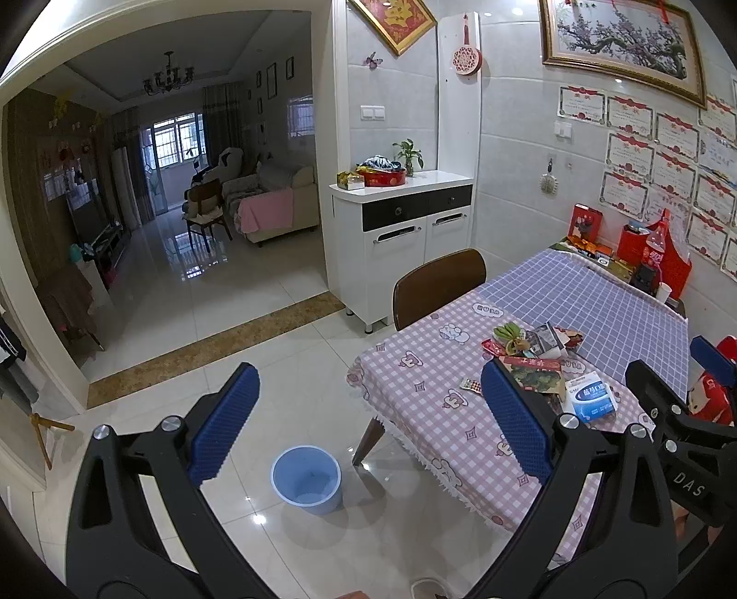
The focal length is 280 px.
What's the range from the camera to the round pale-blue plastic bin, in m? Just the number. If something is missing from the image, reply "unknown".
0.91
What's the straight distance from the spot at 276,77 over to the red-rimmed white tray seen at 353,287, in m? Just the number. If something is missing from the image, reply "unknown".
unknown
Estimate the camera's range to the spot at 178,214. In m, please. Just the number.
4.59
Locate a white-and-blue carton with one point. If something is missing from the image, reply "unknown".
591,396
